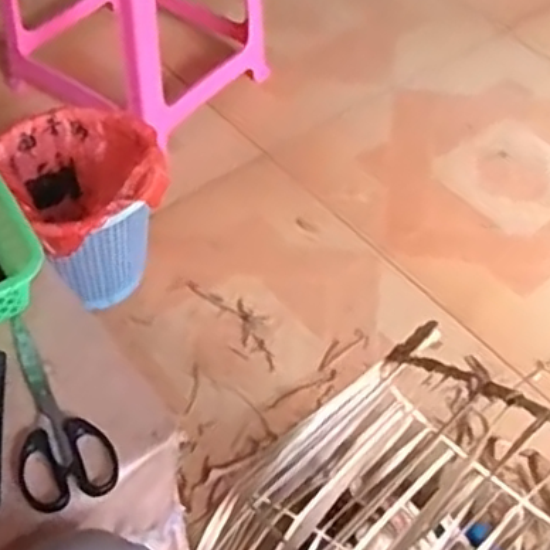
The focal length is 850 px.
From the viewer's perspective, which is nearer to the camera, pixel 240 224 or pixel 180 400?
pixel 180 400

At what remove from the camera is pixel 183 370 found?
4.032ft

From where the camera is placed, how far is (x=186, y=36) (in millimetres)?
1623

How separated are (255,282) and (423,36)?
26.35 inches

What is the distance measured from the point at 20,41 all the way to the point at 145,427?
1102mm

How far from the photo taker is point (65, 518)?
616 mm

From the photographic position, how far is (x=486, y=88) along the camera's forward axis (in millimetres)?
1610

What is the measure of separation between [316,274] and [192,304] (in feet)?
0.688

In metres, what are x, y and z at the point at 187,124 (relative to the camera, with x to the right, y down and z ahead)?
(-0.157, -0.262, 1.523)

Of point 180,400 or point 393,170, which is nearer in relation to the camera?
point 180,400

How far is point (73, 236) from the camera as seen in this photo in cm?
108.9

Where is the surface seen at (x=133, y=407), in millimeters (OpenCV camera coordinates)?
(-115, 107, 677)

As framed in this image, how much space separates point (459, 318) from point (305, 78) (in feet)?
1.826

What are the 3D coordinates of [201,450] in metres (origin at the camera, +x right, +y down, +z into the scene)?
(-0.100, 0.239, 1.144)

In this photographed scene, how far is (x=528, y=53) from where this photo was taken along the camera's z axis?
170.7cm

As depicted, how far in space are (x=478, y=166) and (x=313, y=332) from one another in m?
0.437

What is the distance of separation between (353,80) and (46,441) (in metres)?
1.127

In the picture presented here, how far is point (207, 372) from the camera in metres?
1.230

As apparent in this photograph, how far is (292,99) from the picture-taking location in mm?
1588

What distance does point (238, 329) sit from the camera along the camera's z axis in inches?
50.40
